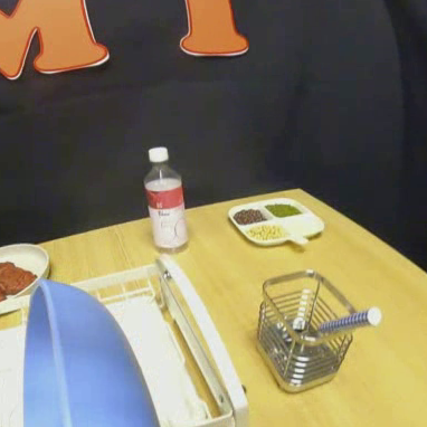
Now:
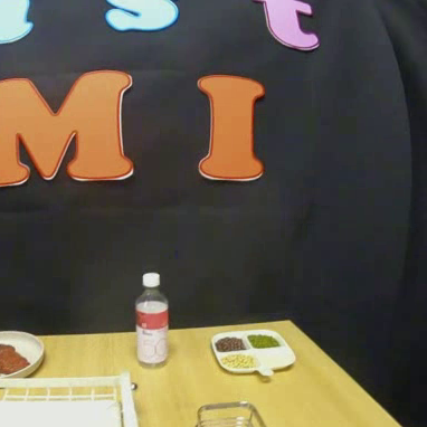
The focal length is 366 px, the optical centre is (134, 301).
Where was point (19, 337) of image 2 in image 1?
[16, 250]
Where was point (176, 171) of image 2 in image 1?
[155, 52]
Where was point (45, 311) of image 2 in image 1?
[37, 217]
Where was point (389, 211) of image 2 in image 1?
[382, 85]
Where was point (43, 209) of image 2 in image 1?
[12, 112]
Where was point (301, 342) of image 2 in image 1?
[321, 209]
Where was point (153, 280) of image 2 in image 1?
[161, 154]
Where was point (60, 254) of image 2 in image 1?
[41, 155]
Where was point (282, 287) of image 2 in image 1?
[286, 156]
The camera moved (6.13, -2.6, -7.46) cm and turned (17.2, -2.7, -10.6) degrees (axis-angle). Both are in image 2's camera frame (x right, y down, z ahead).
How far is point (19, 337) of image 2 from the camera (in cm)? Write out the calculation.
Match in image 1: (16, 250)
Lens distortion: too large to triangulate
Depth: about 75.2 cm
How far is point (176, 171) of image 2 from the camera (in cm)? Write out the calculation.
Match in image 1: (155, 52)
Lens distortion: too large to triangulate
Depth: about 76.2 cm
